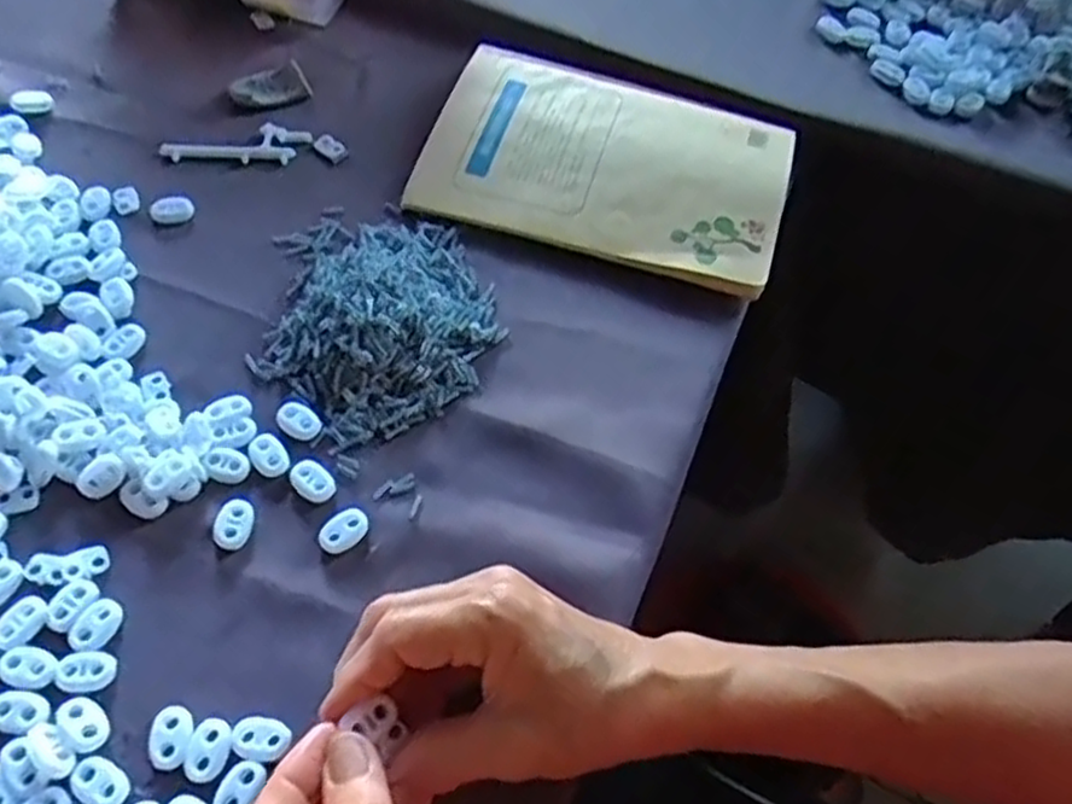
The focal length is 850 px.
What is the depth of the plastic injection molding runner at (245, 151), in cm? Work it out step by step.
Opposite edges: (158, 149), (296, 152)
Actual size ~ 8.2 cm
Size in pixels = sqrt((296 - 158)**2 + (152 - 149)**2) = 138 px
Distance from the camera = focal length * actual size / size in pixels = 850 * 8.2 / 138 = 50.5 cm
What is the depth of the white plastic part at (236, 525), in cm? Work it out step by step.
Opposite edges: (233, 499), (233, 552)
Actual size ~ 2.3 cm
Size in pixels = 552 - 499 = 53 px
Distance from the camera = focal length * actual size / size in pixels = 850 * 2.3 / 53 = 36.9 cm
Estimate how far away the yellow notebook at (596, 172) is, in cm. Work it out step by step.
Opposite edges: (434, 122), (783, 211)
Actual size ~ 21.2 cm
Size in pixels = sqrt((783 - 434)**2 + (211 - 122)**2) = 360 px
Distance from the camera = focal length * actual size / size in pixels = 850 * 21.2 / 360 = 50.1 cm
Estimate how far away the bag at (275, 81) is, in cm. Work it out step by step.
Opposite edges: (232, 102), (304, 75)
Actual size ~ 4.8 cm
Size in pixels = sqrt((304 - 232)**2 + (102 - 75)**2) = 77 px
Distance from the camera = focal length * actual size / size in pixels = 850 * 4.8 / 77 = 53.0 cm
